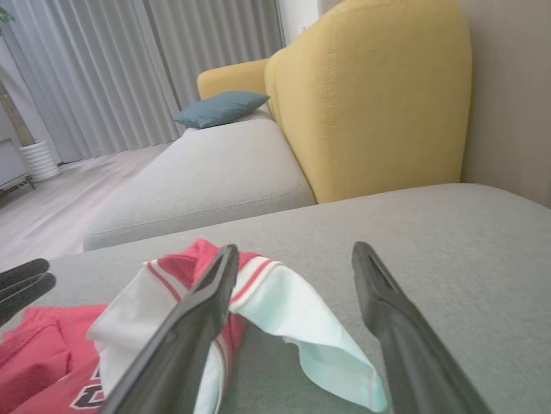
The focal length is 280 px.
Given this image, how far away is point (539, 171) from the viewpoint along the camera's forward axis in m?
0.431

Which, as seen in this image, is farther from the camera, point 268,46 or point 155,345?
point 268,46

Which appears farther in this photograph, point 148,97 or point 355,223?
point 148,97

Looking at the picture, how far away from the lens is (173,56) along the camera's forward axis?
3.462 m

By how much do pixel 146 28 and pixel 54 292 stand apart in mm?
3789

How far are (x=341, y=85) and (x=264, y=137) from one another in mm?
666

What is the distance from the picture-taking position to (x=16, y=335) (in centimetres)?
28.0

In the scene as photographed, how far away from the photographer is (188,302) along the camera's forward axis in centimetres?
8.1

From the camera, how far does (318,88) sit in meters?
0.545

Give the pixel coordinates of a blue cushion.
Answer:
(222, 107)

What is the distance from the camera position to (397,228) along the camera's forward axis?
0.360 m

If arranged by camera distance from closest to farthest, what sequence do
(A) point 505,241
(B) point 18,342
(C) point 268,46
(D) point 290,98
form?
1. (B) point 18,342
2. (A) point 505,241
3. (D) point 290,98
4. (C) point 268,46

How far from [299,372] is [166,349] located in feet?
0.578

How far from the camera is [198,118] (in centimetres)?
166.7

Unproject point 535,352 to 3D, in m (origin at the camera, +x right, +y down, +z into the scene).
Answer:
(0.194, 0.107, 0.185)

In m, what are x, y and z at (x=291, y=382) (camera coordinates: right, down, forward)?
(0.012, 0.133, 0.203)

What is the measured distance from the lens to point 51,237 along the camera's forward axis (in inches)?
63.20

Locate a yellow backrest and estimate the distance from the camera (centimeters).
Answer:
(371, 98), 51.7 centimeters

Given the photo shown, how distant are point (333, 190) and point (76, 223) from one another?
5.700 feet
